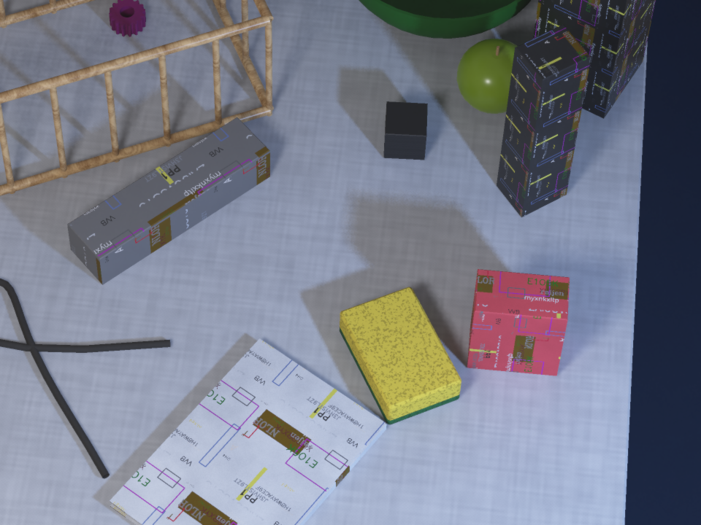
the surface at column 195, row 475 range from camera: 1.80 meters
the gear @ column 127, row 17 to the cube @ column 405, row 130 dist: 0.27 meters
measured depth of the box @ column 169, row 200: 1.90 meters
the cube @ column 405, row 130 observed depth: 1.95 meters
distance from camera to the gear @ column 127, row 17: 2.04 meters
